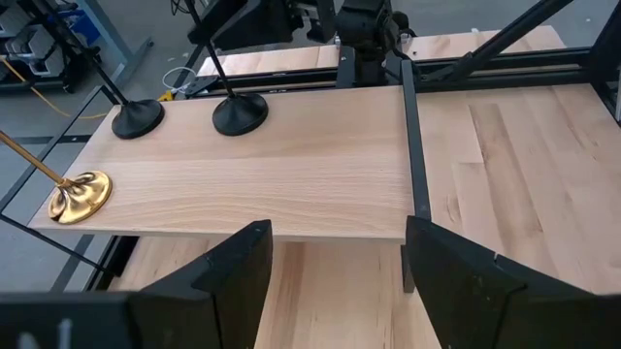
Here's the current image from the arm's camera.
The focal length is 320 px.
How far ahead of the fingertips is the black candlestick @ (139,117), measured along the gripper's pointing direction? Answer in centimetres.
The axial distance from the jaws to the black candlestick @ (139,117) is 29.9 cm.
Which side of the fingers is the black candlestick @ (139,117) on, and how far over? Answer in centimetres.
Laterally, the black candlestick @ (139,117) lies away from the gripper tips by 23.1 cm left.
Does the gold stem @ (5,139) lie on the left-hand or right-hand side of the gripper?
Aligning the TCP with the gold stem @ (5,139) requires a shift to the left.
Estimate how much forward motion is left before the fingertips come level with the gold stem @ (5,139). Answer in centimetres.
The forward distance from the fingertips along the gripper's pointing direction to the gold stem @ (5,139) is 17.6 cm.
